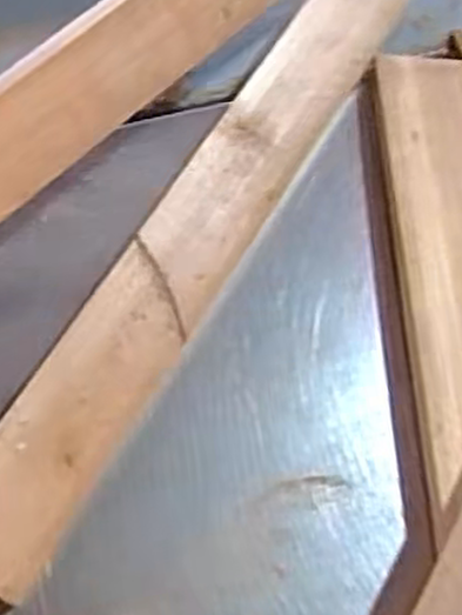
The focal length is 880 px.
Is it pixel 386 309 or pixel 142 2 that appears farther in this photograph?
pixel 386 309

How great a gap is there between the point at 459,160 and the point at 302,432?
7.56 inches

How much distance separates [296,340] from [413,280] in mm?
78

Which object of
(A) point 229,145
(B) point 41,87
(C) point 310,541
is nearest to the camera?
(B) point 41,87

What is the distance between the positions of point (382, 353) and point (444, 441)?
2.34 inches

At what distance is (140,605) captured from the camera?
1.515 ft

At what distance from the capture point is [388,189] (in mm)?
540

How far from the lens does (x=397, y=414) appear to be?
506 mm

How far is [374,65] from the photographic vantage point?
1.867 ft

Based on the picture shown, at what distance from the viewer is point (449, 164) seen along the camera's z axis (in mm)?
543

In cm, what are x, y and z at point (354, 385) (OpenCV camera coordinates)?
(6.9, 4.2, 51.1)

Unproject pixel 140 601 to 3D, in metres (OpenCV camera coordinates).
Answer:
(-0.046, 0.144, 0.462)

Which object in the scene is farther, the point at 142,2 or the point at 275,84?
the point at 275,84

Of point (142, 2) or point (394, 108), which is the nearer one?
point (142, 2)

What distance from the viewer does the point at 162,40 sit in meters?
0.472

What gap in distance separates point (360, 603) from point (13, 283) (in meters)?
0.259

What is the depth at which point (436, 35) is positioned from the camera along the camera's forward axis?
24.65 inches

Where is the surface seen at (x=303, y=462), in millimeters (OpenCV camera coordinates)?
(39, 82, 495)

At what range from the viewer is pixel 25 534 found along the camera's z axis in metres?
0.454

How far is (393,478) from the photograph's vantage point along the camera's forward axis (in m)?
0.496

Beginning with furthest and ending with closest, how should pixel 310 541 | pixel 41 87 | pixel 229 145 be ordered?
pixel 229 145 > pixel 310 541 > pixel 41 87

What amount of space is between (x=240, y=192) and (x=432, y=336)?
0.452 feet
